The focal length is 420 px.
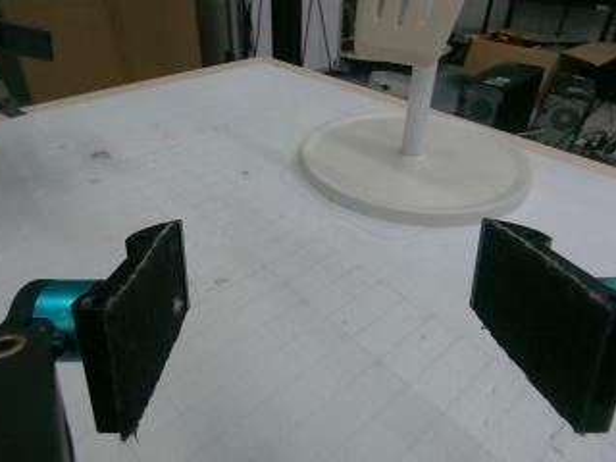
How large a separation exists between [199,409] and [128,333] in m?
0.15

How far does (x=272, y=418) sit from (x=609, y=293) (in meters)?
0.16

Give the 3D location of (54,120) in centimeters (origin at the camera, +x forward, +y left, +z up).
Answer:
(48.8, 30.6, 13.4)

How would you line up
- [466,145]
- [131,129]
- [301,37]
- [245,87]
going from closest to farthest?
[466,145] < [131,129] < [245,87] < [301,37]

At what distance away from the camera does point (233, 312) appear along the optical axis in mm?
246

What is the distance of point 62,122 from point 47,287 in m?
0.50

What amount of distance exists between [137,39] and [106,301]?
6.482 feet

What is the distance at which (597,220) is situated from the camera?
330mm

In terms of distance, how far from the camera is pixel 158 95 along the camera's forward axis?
0.56 m

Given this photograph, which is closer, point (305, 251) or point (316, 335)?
point (316, 335)

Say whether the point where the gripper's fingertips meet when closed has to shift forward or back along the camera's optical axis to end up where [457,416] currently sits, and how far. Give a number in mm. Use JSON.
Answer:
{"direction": "forward", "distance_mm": 85}

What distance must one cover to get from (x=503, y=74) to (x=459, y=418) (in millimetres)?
1734

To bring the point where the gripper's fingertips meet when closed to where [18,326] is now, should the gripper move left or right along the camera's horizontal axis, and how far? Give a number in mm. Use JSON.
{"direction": "left", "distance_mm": 53}

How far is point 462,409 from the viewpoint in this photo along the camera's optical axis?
201 mm

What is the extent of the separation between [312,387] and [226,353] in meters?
0.05

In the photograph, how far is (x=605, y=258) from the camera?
11.54 inches

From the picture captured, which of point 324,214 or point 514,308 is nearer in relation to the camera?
point 514,308

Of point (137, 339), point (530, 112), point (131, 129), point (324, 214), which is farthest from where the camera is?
point (530, 112)

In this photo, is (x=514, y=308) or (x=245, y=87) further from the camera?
(x=245, y=87)

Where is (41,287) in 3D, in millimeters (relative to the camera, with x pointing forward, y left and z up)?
(76, 50, -11)

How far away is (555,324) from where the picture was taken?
0.259 feet

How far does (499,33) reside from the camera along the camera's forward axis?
2518mm

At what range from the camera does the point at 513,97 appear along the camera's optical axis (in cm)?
157.4

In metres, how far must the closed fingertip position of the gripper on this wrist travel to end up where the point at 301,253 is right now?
0.18

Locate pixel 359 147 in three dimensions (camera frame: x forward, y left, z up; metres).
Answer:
(0.404, -0.048, 0.080)

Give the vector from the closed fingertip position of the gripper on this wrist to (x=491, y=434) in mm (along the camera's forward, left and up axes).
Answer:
(79, -79, -85)

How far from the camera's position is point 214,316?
0.24 meters
